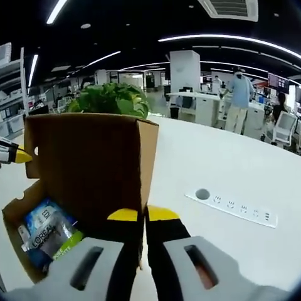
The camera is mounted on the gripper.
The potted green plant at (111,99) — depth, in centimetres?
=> The potted green plant at (111,99) sits about 44.9 centimetres away.
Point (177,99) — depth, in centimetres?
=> Point (177,99) sits about 414.7 centimetres away.
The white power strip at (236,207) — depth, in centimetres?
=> The white power strip at (236,207) sits about 27.1 centimetres away.
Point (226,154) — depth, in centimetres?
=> Point (226,154) sits about 49.7 centimetres away.
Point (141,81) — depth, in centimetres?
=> Point (141,81) sits about 530.8 centimetres away.
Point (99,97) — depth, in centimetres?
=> Point (99,97) sits about 41.8 centimetres away.
